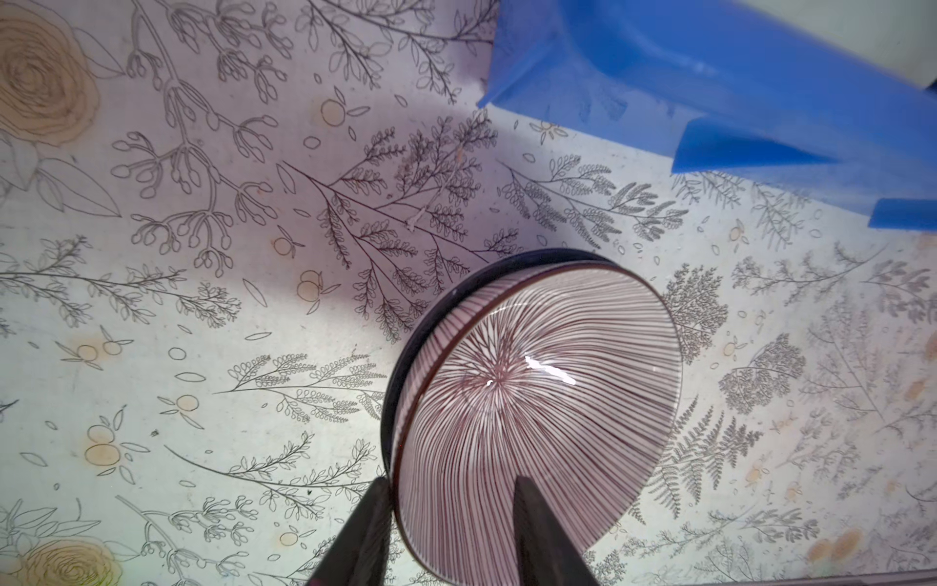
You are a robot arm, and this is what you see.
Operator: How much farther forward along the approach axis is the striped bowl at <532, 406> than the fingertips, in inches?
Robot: 2.1 inches ahead.
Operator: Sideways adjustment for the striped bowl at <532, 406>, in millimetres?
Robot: Estimate: 37 millimetres to the right.
